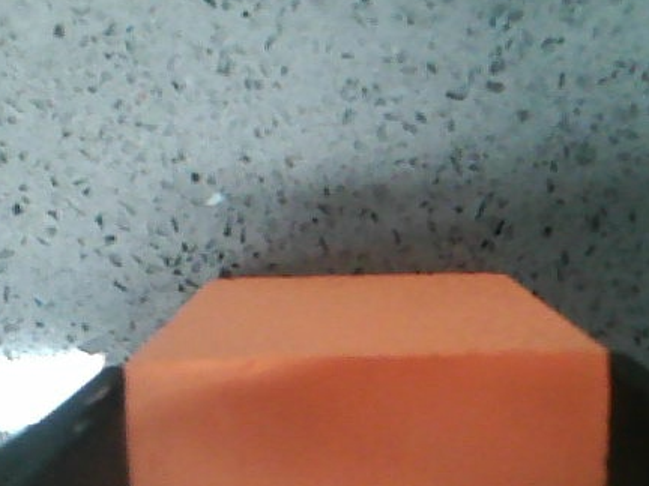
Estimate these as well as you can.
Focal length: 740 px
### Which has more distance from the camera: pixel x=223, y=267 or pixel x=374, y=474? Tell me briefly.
As for pixel x=374, y=474 and pixel x=223, y=267, the farther away is pixel x=223, y=267.

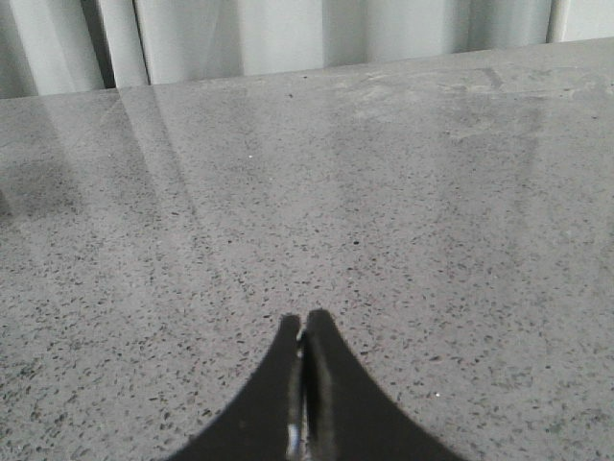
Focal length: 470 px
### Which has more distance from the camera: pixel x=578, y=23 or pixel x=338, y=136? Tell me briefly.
As for pixel x=338, y=136 and pixel x=578, y=23, the farther away is pixel x=578, y=23.

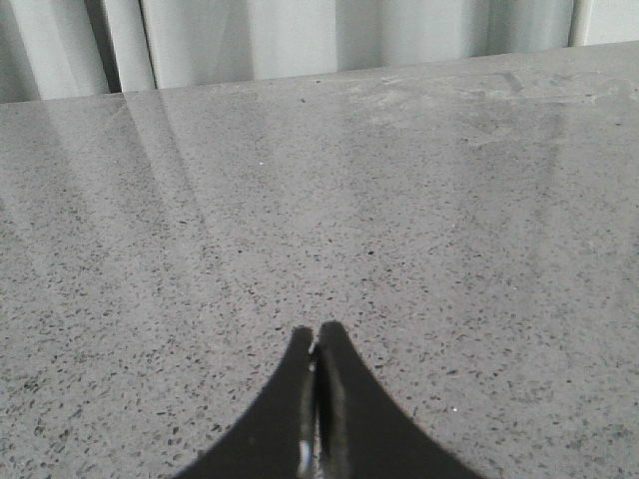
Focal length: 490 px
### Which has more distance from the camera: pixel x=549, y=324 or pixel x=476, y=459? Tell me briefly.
As for pixel x=476, y=459 and pixel x=549, y=324, the farther away is pixel x=549, y=324.

